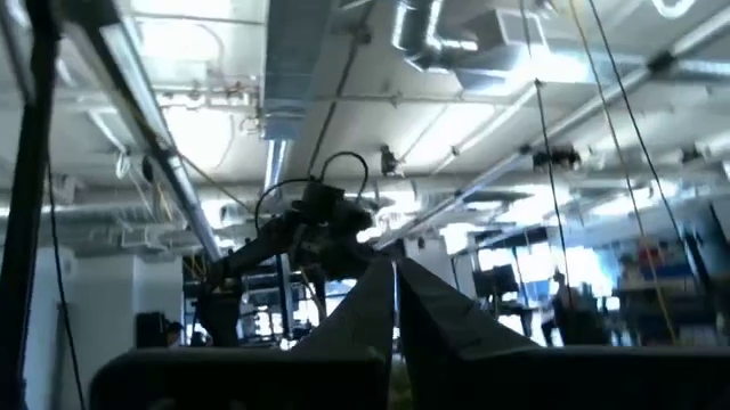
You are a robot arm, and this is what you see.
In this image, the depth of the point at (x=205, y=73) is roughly 247 centimetres.
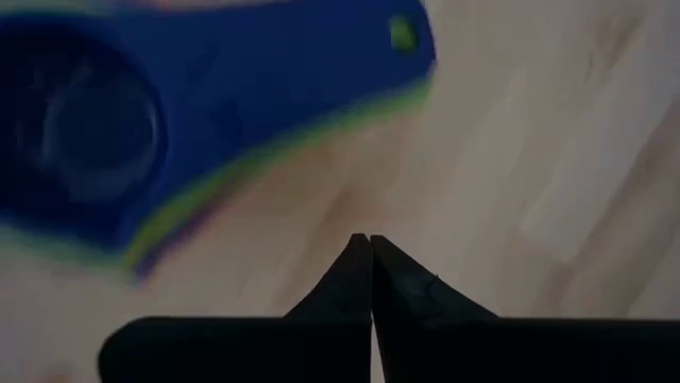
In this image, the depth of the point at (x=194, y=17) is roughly 8 centimetres.
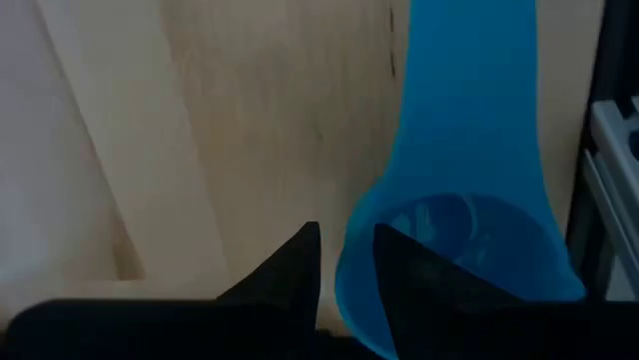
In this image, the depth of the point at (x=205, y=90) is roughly 13 centimetres.
